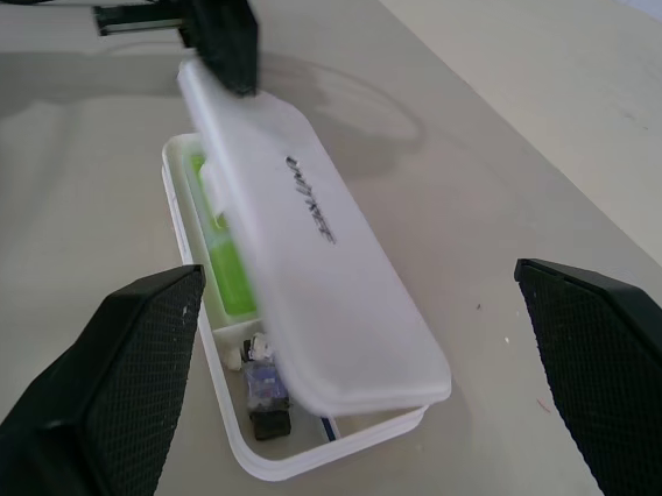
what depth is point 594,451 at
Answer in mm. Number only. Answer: 74
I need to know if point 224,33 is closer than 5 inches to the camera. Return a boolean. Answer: False
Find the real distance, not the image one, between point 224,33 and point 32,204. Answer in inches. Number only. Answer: 5.6
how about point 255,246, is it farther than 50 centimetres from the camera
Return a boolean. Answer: False
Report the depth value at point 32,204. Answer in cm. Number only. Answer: 25.1
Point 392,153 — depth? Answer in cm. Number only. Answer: 33.3
